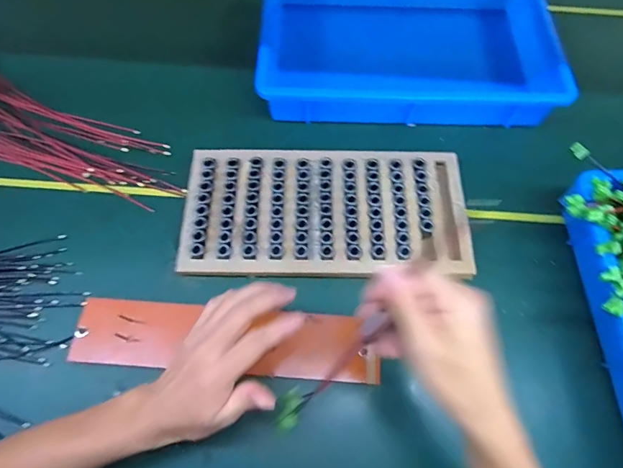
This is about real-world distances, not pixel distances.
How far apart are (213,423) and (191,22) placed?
66.7 cm

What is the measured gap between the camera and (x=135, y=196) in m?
0.540

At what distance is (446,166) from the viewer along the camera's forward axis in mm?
539

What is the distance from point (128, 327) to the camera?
18.52 inches

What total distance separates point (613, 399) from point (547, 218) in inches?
8.67

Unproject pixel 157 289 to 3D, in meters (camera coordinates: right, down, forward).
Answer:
(-0.183, 0.064, 0.491)

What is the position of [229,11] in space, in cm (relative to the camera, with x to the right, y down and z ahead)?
(-14.8, -40.3, 71.4)

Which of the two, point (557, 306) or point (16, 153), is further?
point (16, 153)

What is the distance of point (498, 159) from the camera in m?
0.593

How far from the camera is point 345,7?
2.145 feet

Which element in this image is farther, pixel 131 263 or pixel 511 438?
pixel 131 263

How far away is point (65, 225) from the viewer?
0.525m

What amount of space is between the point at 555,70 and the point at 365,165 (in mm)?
295

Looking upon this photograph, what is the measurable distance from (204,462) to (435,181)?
41.6 cm

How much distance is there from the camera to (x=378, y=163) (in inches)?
21.00

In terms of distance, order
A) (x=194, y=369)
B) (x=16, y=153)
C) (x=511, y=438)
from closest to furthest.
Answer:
1. (x=511, y=438)
2. (x=194, y=369)
3. (x=16, y=153)

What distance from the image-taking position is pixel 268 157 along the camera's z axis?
0.540 m

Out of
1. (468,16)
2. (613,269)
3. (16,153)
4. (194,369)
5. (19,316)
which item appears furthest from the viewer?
(468,16)

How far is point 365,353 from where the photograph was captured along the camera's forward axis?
0.460 meters

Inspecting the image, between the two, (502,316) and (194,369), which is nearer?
(194,369)

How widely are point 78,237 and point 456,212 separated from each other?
481 mm

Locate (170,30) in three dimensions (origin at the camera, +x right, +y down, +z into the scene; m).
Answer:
(-0.254, -0.368, 0.718)

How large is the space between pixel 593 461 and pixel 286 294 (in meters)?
0.387
